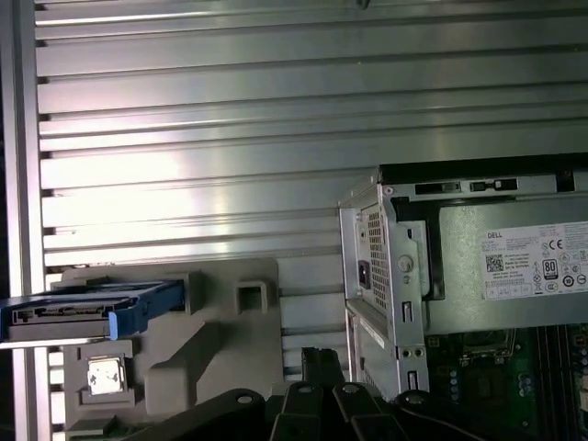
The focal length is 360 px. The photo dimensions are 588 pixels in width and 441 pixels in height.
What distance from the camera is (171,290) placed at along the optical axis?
0.989ft

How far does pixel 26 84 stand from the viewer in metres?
0.376

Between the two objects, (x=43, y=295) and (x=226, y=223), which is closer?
(x=43, y=295)

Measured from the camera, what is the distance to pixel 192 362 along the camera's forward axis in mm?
248

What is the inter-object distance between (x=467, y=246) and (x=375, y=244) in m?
0.080

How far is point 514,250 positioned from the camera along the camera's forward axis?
0.218 metres

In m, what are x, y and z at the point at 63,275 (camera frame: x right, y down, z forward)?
(-0.231, 0.050, 0.361)

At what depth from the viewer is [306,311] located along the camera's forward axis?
37.1 centimetres

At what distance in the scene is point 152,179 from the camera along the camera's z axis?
1.230 ft

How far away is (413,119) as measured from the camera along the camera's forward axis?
38.2cm

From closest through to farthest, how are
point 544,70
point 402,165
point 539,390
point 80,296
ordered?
point 402,165
point 80,296
point 539,390
point 544,70

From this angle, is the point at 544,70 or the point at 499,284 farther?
the point at 544,70

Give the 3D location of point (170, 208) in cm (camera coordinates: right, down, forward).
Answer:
(-12.7, -1.8, 37.4)

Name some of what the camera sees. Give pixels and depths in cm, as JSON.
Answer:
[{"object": "disk", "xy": [92, 309], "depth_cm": 21.6}, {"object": "grey holder", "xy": [212, 340], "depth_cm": 34.0}, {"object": "computer case", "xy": [404, 275], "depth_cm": 20.2}, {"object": "ribbed table", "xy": [230, 139], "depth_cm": 37.8}]

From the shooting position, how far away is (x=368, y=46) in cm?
38.5

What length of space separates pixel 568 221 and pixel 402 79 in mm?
231

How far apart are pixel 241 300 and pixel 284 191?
11.9 centimetres

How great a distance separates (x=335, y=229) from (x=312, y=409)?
0.286m
